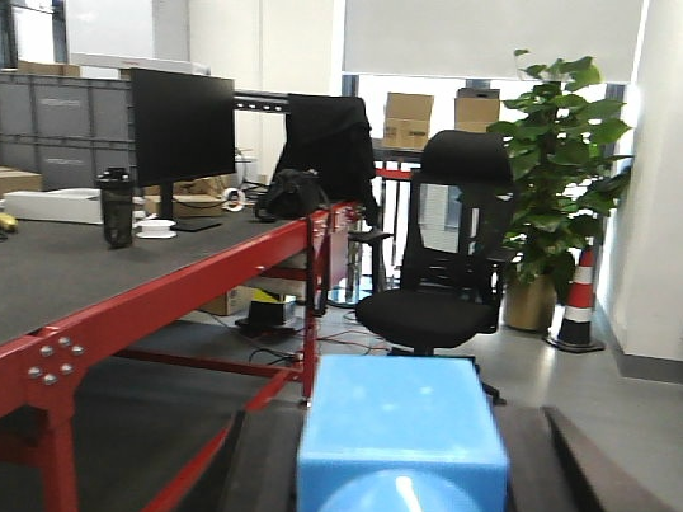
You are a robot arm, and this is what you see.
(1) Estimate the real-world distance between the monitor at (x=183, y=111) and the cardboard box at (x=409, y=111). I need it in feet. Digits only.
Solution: 5.3
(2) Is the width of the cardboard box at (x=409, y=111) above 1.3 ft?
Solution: No.
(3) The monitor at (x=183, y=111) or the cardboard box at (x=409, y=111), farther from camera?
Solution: cardboard box
